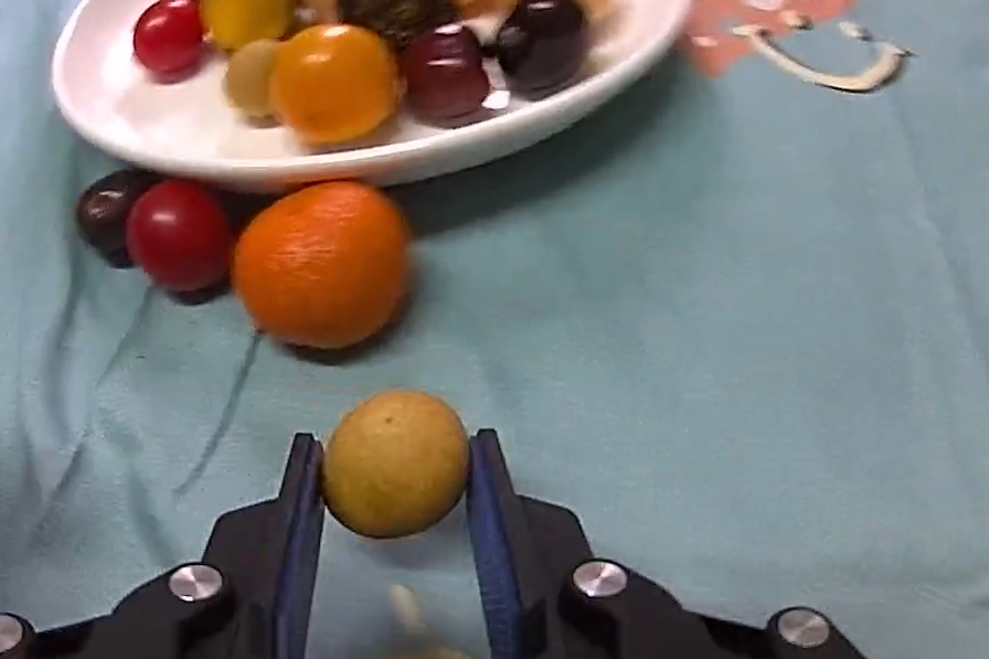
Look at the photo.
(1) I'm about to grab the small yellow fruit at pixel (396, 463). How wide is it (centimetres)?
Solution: 2.5 cm.
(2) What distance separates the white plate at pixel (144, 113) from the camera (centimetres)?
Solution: 24.1 cm.
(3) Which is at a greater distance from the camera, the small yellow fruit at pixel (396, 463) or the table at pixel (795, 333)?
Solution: The table.
